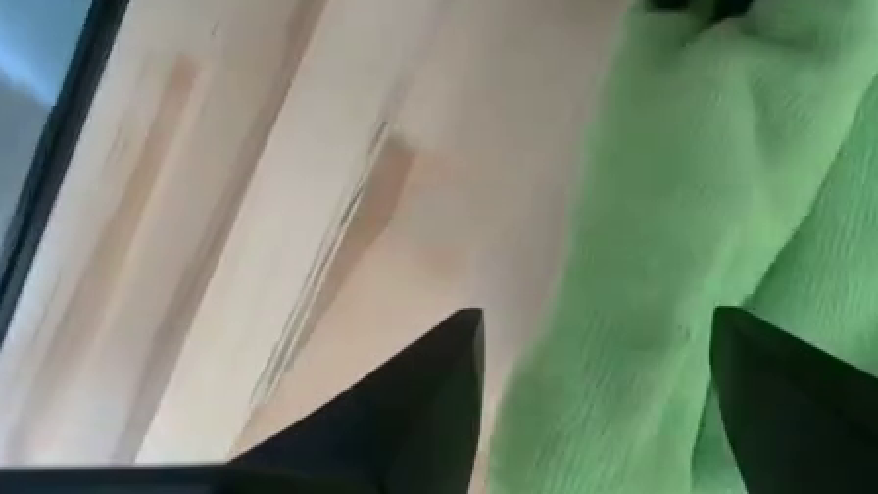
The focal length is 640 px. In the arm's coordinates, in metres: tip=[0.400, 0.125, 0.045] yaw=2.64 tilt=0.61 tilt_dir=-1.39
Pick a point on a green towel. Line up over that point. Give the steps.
Green towel: pixel (800, 122)
Going straight down, the gripper lands at: (625, 327)
Gap right in the image ≈ 0.033 m
Gap up in the image ≈ 0.041 m
Image right, in the arm's axes = (cos(yaw), sin(yaw)) = (cos(2.64), sin(2.64)) = (-0.877, 0.481)
Image up, in the arm's axes = (-sin(yaw), cos(yaw)) = (-0.481, -0.877)
Move = gap right × image right + gap up × image up = 0.033 × (-0.877, 0.481) + 0.041 × (-0.481, -0.877) = (-0.049, -0.020) m
Goal = tip + move = (0.400, 0.125) + (-0.049, -0.020) = (0.351, 0.105) m
Distance to move = √((-0.049)² + (-0.020)²) = 0.053 m
Lined up before moving (within 0.02 m)? 0.053 ≥ 0.02, so no
